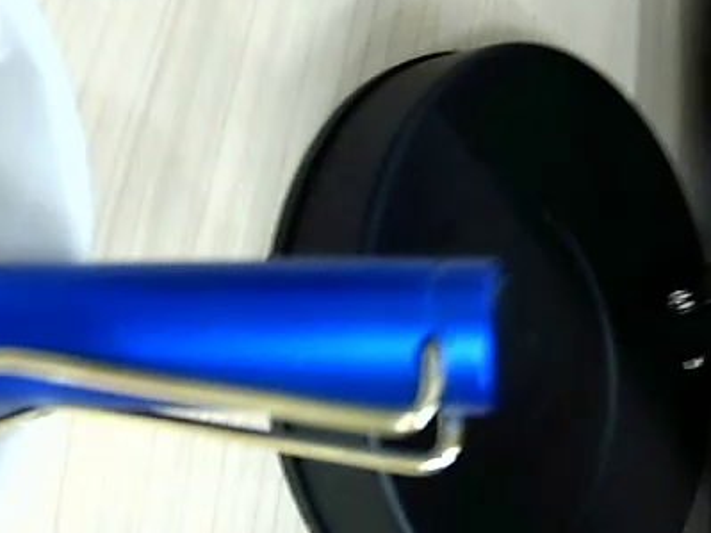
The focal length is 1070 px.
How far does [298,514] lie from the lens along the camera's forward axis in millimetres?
225

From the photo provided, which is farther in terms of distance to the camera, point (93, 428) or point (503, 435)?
point (503, 435)

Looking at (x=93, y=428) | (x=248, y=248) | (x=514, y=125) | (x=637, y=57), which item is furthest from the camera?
(x=637, y=57)

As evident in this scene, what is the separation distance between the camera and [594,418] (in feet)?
0.96

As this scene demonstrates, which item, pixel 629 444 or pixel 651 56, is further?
pixel 651 56

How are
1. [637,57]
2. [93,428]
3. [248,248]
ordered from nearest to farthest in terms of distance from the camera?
[93,428]
[248,248]
[637,57]

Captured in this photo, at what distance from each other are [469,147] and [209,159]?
7.1 cm

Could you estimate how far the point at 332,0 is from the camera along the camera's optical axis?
255mm

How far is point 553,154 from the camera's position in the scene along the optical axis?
0.938ft

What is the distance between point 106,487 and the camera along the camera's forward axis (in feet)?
0.63

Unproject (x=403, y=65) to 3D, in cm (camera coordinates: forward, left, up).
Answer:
(26.6, -1.2, 5.1)

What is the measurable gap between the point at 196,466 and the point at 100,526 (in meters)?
0.03

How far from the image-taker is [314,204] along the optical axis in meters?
0.23

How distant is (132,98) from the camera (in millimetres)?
213

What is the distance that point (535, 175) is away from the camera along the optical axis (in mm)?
284

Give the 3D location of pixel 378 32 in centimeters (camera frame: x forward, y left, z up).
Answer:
(26.5, -0.5, 6.0)

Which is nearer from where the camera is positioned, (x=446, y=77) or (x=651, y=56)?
(x=446, y=77)

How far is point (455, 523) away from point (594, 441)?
71 millimetres

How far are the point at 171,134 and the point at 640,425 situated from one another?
165 millimetres

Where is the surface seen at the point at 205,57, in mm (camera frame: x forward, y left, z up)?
(227, 33, 46)

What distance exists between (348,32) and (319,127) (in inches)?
1.10

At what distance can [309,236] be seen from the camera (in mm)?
230

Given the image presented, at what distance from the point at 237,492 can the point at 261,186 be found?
0.07 m
